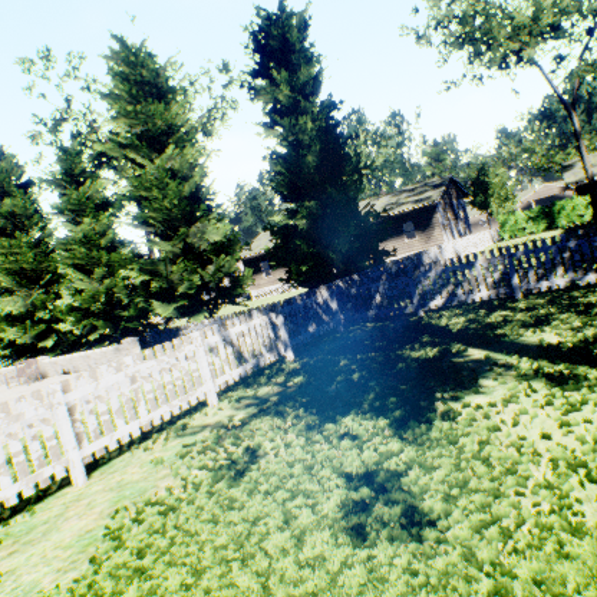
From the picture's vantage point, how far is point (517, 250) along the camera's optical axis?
415 inches

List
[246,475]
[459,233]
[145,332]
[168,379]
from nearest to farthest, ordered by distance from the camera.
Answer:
[246,475], [168,379], [145,332], [459,233]

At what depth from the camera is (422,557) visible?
311cm

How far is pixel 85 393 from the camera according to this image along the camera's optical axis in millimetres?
7024

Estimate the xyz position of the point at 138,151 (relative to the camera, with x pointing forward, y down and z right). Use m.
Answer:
(20.24, -6.40, -6.82)

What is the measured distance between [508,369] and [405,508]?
11.1ft

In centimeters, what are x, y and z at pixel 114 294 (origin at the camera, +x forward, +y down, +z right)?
(2392, -25, -911)

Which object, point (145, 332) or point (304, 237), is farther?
point (145, 332)

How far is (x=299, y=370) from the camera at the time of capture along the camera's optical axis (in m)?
9.82

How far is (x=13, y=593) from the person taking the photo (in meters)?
4.44

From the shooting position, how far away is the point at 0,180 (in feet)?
83.0

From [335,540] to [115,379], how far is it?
4952 millimetres

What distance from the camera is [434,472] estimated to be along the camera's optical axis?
409cm

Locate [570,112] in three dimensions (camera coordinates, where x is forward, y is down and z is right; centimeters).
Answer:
(2787, -1212, 1773)

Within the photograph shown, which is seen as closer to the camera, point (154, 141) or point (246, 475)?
point (246, 475)

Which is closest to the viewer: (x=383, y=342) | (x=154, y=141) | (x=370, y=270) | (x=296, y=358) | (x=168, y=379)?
(x=168, y=379)

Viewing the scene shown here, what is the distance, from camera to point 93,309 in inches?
908

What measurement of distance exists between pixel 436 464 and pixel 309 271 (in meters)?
13.2

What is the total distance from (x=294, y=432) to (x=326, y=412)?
22.8 inches

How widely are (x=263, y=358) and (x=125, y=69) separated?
50.5ft

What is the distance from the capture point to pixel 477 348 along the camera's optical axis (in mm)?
7830

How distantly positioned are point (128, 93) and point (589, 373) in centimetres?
2053

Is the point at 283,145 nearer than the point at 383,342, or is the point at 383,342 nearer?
the point at 383,342
